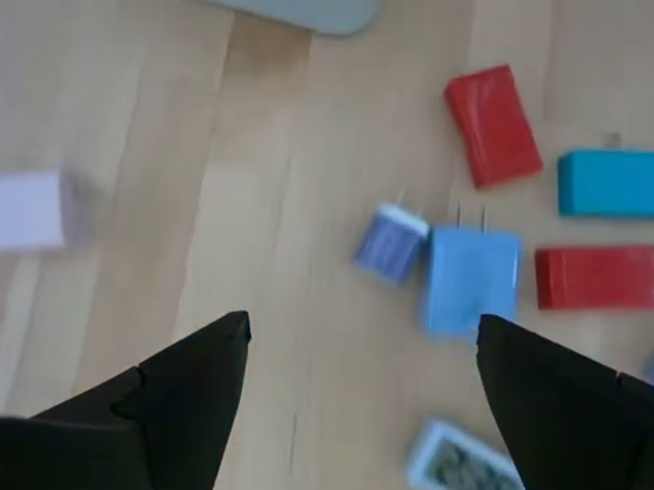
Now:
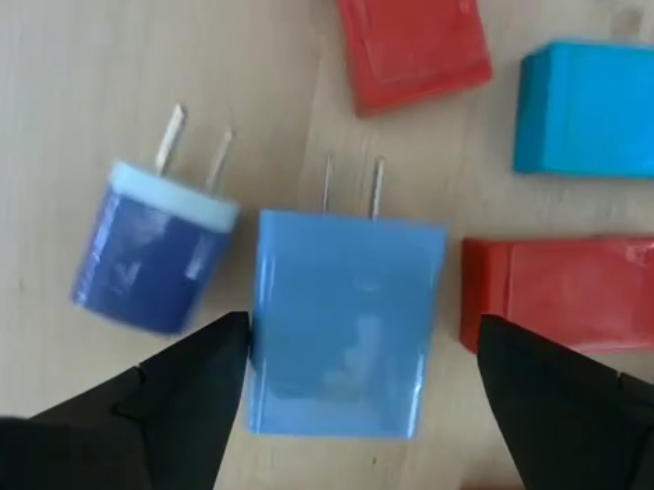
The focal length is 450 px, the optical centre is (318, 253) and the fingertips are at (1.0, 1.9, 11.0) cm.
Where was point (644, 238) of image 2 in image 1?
[637, 247]
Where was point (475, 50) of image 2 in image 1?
[533, 155]
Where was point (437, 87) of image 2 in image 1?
[515, 174]
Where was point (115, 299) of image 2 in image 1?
[382, 263]
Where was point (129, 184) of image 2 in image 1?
[387, 211]
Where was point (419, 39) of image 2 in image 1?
[504, 150]
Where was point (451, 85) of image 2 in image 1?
[522, 173]
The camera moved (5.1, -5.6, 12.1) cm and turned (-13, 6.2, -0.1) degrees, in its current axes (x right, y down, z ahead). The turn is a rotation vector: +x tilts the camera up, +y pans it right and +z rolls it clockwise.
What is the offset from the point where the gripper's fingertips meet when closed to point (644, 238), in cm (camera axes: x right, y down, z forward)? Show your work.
In image 1: (637, 247)
Lens distortion: small
With the camera's turn undone = (637, 247) rotated by (13, -6.2, 0.1) degrees = (576, 147)
Shift in y = 147 - 238 = -91 px
Pixels from centre = 147 - 253 = -106 px
Depth = (focal length * move down - pixels from centre * move ahead) / shift = (450 * (-5.6) - (-106) * 12.1) / (-91) = (-2520 - (-1282.6)) / (-91) = -1237.4 / (-91) = 13.6 cm
Right of the camera ≈ 10.0 cm
Down from the camera ≈ -0.5 cm
Offset = (right, down, depth) - fingertips = (10.0, -0.5, 13.6) - (1.0, 1.9, 11.0) = (9.0, -2.4, 2.6) cm
Would closing now pinch that exact spot? no
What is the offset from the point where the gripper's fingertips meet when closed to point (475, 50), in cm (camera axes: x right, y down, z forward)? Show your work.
In image 1: (533, 155)
Lens distortion: small, but the parallax is too slight for a reliable depth
Depth ≈ 11.5 cm
Right of the camera = (x - centre x) * depth / focal length = (475 - 318) * 11.5 / 450 = 4.0 cm
Down from the camera = (y - centre y) * depth / focal length = (50 - 253) * 11.5 / 450 = -5.2 cm
Offset = (right, down, depth) - fingertips = (4.0, -5.2, 11.5) - (1.0, 1.9, 11.0) = (3.0, -7.1, 0.5) cm
Would closing now pinch that exact spot? no
